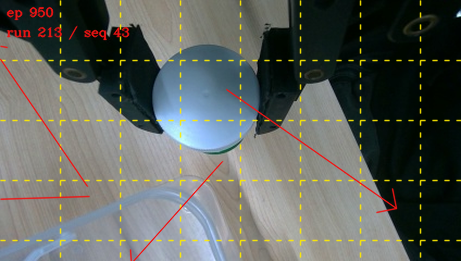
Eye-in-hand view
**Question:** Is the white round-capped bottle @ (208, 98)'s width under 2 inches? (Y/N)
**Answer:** Y

